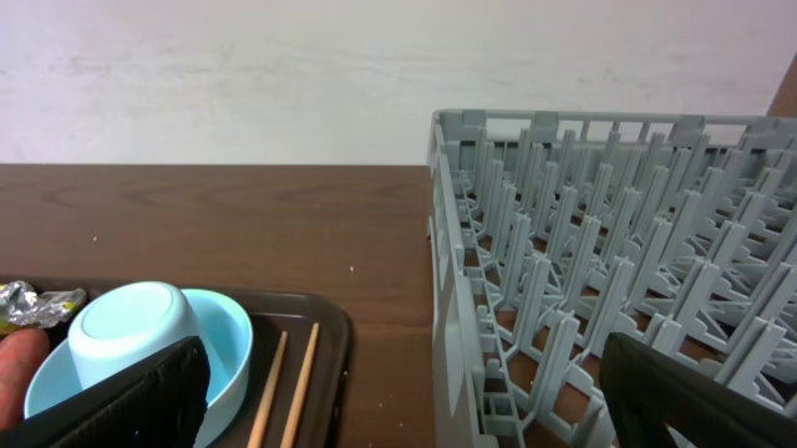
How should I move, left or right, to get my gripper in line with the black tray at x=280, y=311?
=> left
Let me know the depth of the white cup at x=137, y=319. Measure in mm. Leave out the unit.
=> 214
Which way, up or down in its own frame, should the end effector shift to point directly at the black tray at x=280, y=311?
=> down
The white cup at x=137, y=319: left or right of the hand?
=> left
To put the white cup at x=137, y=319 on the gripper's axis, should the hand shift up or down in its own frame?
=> down
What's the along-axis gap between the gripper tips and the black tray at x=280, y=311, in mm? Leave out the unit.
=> 206
